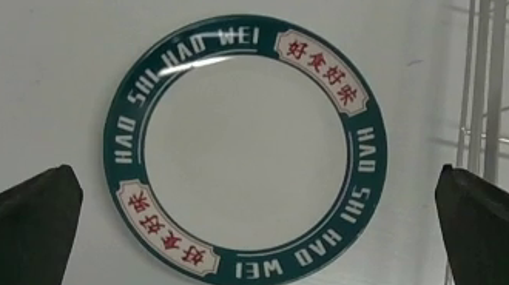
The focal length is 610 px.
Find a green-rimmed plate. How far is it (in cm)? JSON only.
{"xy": [247, 148], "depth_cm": 40.1}
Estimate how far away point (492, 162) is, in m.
0.310
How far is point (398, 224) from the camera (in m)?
0.397
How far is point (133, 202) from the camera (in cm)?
37.1
